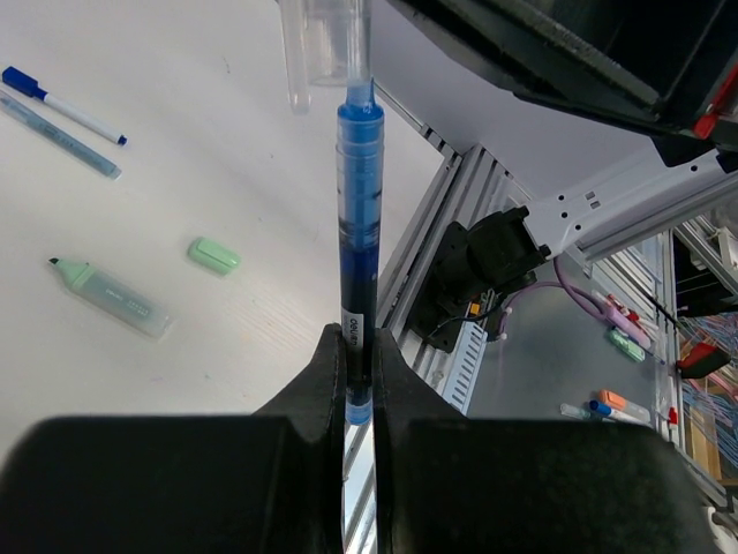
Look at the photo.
Q: For a person standing where the camera is and facing the same way, which hand, right or left, is farther from the green pen seen at (110, 298)?
Options: right | left
A: right
Q: After exchanging the positions of the blue pen seen at (358, 231) and the green cap seen at (213, 254), would the camera see the green cap seen at (213, 254) as the nearer of the two?
Options: yes | no
A: yes
Q: Suppose a detector swapped the horizontal pixel positions of the green pen seen at (110, 298) and the blue pen seen at (358, 231), with x growing rightward. Would the x-value it gives the blue pen seen at (358, 231) be too small or too large?
Options: too small | too large
A: too small
Q: If you crop this photo a little at a time from the top edge, which of the green pen seen at (110, 298) or the white pen seen at (63, 106) gets cut off first?
Options: the green pen | the white pen
A: the white pen
Q: Which direction, right or left, in the image should the white pen seen at (63, 106) be carried to place it onto the green cap seen at (213, 254)?
Options: right | left
A: right
Q: Does a band rising from the image's bottom edge touch the green pen seen at (110, 298) before it touches the white pen seen at (63, 106)?
Options: no | yes
A: yes
